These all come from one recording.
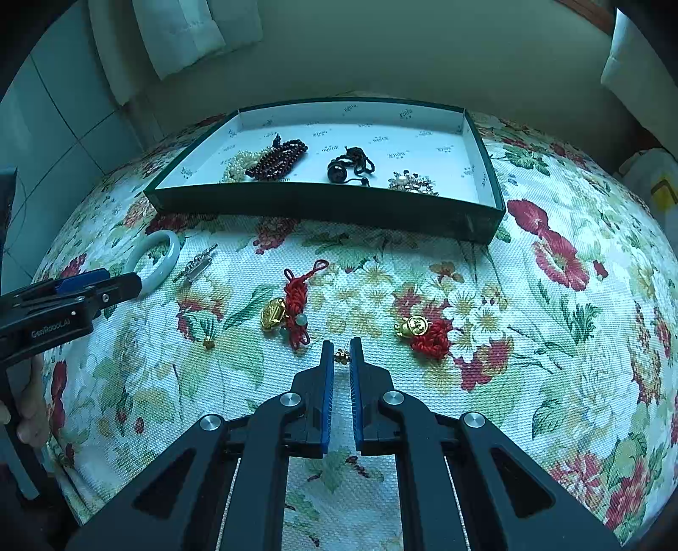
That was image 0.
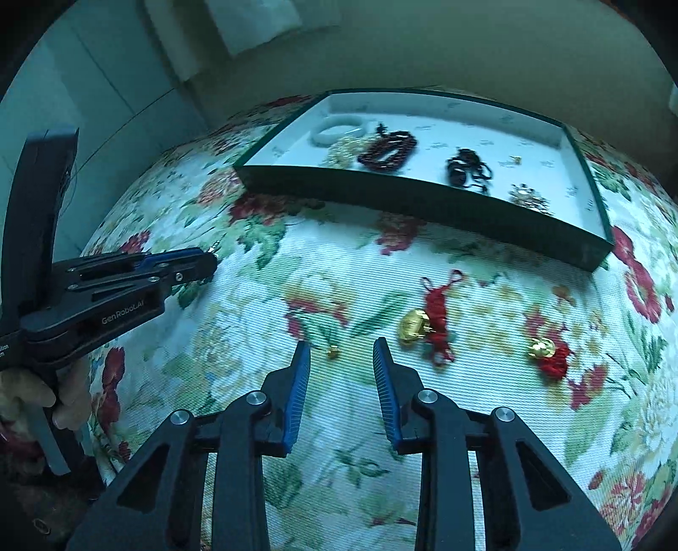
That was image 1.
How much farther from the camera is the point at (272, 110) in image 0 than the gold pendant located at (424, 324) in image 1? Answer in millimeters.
175mm
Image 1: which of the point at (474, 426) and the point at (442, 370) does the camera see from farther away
the point at (442, 370)
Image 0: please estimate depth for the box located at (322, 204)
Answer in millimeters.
178mm
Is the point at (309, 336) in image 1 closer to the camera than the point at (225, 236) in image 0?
yes
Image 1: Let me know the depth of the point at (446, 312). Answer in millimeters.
135mm
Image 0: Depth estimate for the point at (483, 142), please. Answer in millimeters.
190mm
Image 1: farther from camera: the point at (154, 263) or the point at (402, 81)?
the point at (402, 81)
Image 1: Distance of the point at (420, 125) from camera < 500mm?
yes
